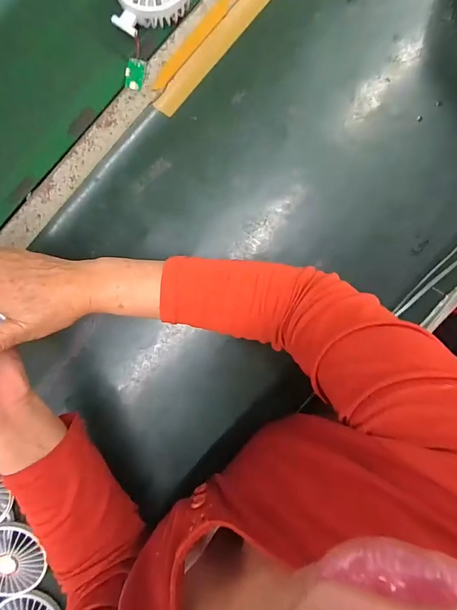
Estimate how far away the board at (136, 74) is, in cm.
41.5
